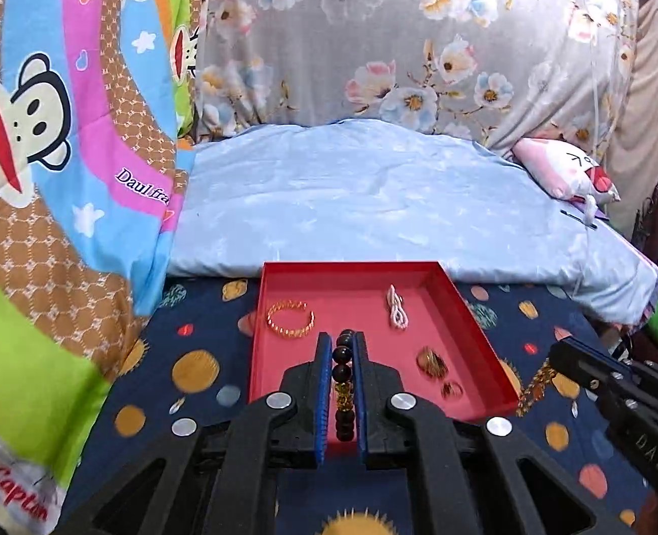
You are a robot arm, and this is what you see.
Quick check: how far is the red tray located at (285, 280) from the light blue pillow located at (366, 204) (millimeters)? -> Best guess: 263 mm.
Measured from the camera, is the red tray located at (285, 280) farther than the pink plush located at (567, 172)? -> No.
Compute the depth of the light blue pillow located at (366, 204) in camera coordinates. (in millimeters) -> I'd say 590 mm.
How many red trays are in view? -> Just one.
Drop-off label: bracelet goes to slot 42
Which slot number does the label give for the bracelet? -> The label gives slot 42 for the bracelet.
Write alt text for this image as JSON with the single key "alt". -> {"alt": "A black robot gripper holds a dark beaded bracelet over a red tray on a bed with colourful bedding."}
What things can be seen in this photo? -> There is a tray with small jewellery-like items, a gripper holding dark beads, a light blue pillow, a small plush and some patterned bedding.
